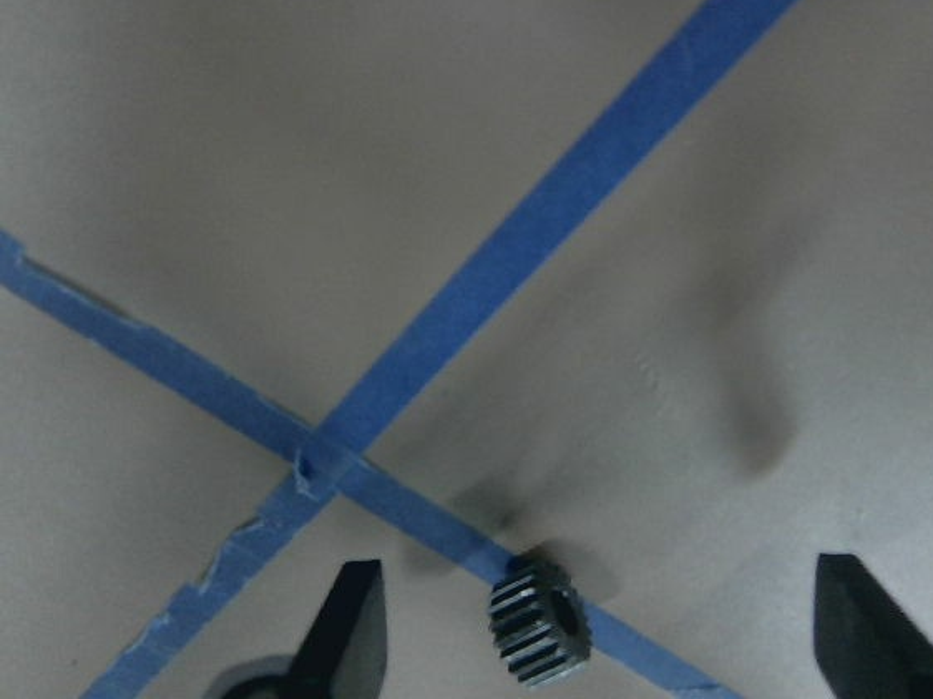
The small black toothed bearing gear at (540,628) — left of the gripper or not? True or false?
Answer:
true
